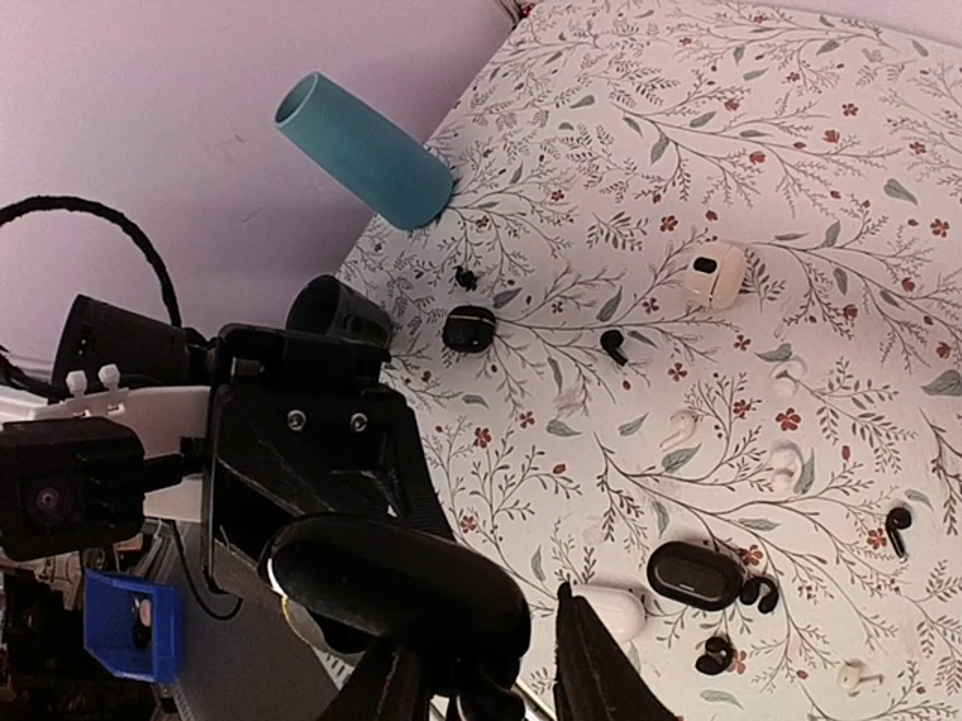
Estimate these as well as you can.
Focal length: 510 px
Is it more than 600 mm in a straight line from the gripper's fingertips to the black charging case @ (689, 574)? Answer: no
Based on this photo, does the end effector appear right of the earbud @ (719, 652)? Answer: no
